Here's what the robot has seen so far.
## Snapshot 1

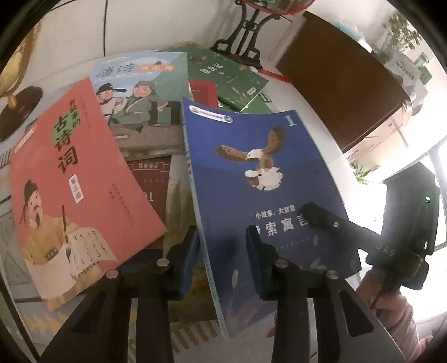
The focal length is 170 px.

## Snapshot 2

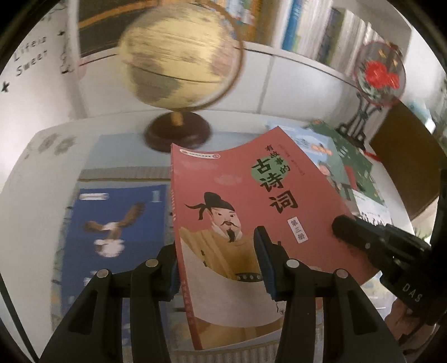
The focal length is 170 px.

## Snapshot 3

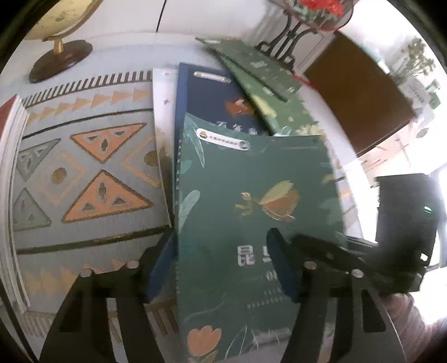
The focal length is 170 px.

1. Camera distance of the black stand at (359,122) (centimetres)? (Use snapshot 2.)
37.5 cm.
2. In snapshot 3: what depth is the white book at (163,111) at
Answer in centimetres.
16.9 cm.
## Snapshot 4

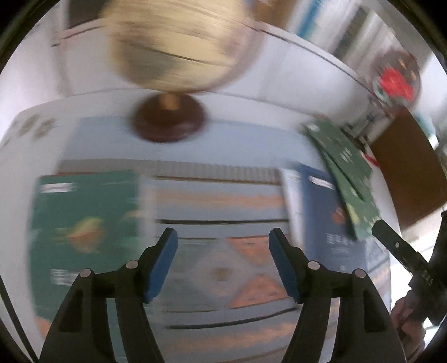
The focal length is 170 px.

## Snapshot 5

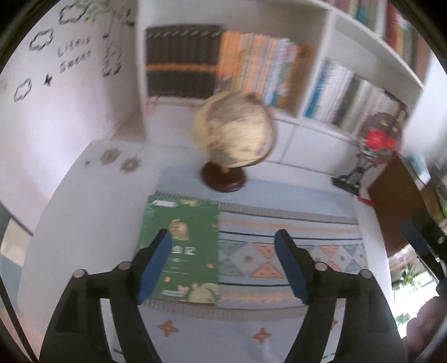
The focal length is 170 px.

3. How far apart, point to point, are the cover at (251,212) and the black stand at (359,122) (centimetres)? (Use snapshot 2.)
50.3 cm.
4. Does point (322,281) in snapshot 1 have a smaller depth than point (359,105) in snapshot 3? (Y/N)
Y.
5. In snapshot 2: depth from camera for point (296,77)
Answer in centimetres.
34.6 cm.
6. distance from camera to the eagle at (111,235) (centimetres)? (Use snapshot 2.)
18.8 cm.
